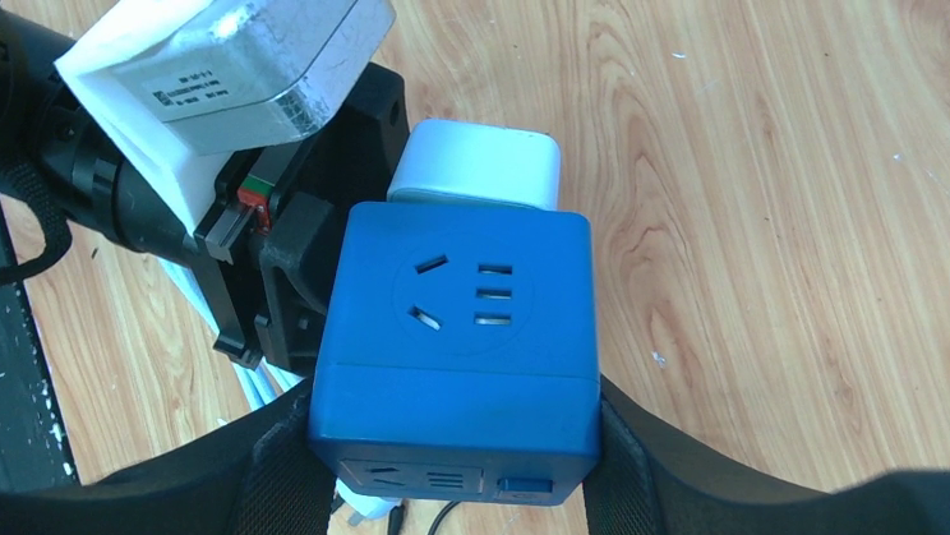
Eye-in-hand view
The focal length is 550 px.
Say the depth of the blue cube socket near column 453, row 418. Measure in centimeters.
approximately 10.5 centimetres
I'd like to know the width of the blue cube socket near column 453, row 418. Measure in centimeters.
approximately 5.6 centimetres
